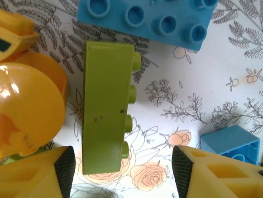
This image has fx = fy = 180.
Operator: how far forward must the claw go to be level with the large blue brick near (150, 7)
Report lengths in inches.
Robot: 0.7 in
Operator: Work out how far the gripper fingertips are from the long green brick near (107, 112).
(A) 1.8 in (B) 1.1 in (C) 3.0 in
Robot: (B)
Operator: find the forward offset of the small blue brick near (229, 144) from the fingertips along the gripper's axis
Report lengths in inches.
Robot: 0.8 in
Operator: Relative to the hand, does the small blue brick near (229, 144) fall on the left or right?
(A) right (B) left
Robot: (A)
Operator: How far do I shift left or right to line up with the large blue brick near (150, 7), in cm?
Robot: right by 1.2 cm
